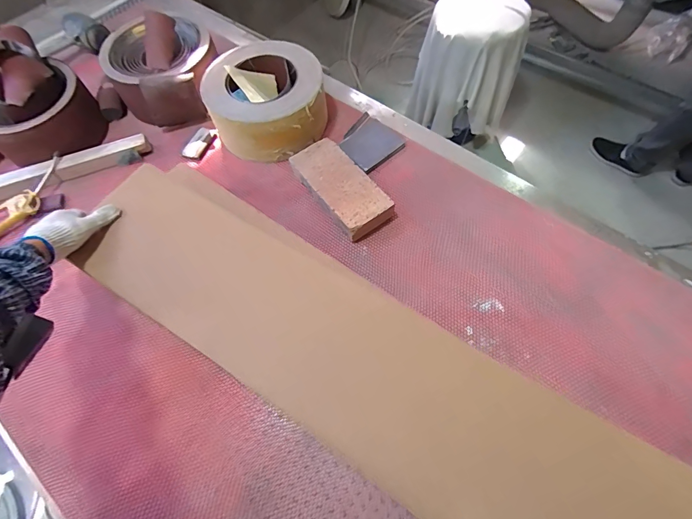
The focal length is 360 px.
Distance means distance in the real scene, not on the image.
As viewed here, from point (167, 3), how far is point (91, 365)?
103.7cm

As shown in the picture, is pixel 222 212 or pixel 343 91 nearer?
pixel 222 212

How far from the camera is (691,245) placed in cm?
142.9

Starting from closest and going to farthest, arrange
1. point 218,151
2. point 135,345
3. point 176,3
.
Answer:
point 135,345 < point 218,151 < point 176,3

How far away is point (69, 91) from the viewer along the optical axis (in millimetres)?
768

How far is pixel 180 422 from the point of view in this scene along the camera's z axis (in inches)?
22.31

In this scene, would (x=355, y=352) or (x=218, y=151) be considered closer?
(x=355, y=352)

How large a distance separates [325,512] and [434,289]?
385 mm

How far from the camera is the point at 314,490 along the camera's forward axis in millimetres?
520

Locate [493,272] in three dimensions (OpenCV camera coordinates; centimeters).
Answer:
(26.8, 2.4, 65.8)

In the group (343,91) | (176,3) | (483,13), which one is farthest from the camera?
(483,13)

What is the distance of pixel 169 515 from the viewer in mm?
513

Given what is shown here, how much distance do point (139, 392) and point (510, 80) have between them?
1.607 meters

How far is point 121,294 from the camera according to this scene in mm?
566

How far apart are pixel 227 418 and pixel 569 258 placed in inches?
25.56

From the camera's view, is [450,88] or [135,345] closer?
[135,345]

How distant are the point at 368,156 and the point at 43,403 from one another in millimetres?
716

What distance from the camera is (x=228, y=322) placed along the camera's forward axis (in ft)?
1.883

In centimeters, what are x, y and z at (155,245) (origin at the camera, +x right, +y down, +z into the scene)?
(-31.1, -2.3, 59.0)

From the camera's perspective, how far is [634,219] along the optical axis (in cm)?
164.8

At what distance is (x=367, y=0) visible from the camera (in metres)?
2.182

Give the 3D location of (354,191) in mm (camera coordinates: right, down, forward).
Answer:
(16, -129, 688)

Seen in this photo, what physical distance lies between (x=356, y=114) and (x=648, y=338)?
711 millimetres
